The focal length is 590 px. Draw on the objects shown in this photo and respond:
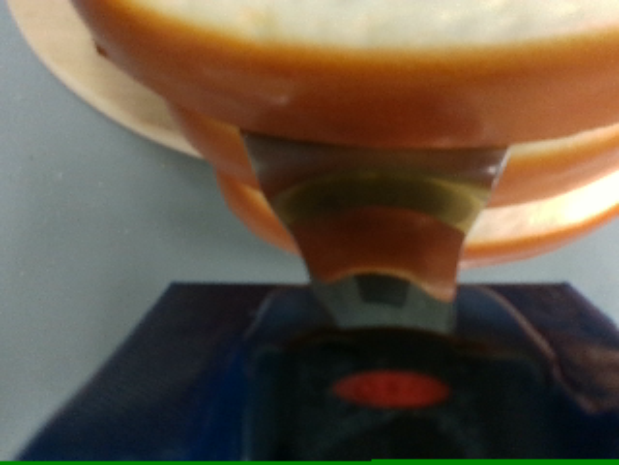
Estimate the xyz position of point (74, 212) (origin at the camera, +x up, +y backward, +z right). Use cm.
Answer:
(0.5, -15.0, -6.2)

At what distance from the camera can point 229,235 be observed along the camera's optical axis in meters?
0.15

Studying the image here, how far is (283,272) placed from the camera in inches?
5.77

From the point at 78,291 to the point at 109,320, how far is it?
11 millimetres

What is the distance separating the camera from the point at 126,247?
0.15 metres

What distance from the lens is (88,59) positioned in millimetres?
143

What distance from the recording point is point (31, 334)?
145 millimetres

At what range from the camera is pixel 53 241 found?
14.9cm

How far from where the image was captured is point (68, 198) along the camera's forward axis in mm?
150

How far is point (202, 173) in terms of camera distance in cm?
15.1

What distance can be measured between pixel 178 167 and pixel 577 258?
0.332ft

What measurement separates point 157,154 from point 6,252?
0.146ft

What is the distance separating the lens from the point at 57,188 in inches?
5.94

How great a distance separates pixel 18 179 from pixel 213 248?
53mm

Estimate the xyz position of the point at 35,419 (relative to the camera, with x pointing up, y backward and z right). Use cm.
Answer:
(-4.5, -14.2, -6.7)

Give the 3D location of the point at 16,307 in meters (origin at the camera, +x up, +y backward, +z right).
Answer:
(-0.019, -0.146, -0.074)

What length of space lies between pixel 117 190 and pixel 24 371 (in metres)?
0.05

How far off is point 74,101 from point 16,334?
60 mm
